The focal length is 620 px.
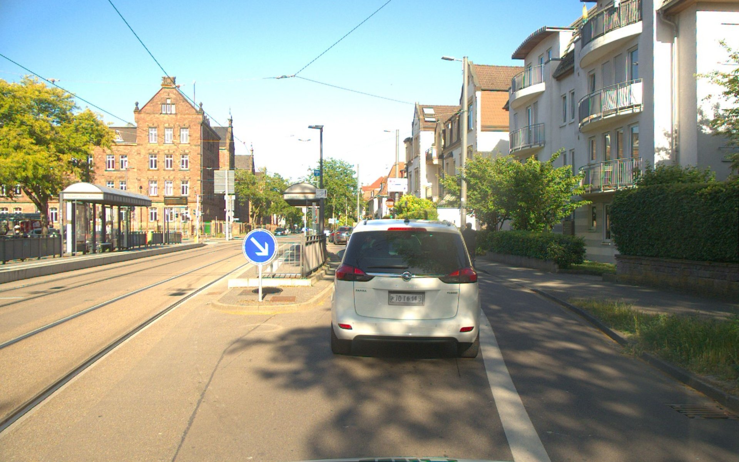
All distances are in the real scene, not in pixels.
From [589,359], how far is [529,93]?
90.9ft

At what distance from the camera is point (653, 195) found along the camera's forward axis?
47.5ft

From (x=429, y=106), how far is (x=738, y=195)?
2202 inches

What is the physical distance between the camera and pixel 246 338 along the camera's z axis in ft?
28.1

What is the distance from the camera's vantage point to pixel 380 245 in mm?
6958

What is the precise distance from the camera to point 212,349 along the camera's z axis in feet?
26.0

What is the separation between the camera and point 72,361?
7.24 m

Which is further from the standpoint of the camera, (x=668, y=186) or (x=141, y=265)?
(x=141, y=265)

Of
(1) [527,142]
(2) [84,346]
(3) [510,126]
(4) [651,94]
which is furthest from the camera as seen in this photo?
(3) [510,126]

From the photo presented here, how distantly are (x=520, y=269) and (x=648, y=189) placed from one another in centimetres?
766

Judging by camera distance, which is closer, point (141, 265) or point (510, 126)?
point (141, 265)

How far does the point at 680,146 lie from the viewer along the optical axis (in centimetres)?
2186

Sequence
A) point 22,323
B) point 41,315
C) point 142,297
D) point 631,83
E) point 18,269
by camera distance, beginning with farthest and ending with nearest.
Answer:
point 631,83 → point 18,269 → point 142,297 → point 41,315 → point 22,323

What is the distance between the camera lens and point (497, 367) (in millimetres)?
7074

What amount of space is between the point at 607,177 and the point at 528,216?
3630 mm

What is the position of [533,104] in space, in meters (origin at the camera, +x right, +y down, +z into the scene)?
(8.70, -6.47, 34.32)

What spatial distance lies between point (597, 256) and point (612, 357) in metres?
20.2

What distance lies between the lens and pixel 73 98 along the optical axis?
169 feet

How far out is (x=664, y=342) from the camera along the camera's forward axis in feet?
25.2

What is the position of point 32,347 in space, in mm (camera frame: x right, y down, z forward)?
(-4519, 1505, 8193)

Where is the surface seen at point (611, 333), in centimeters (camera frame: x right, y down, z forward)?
(362, 156, 956)

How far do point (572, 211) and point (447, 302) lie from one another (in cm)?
2525
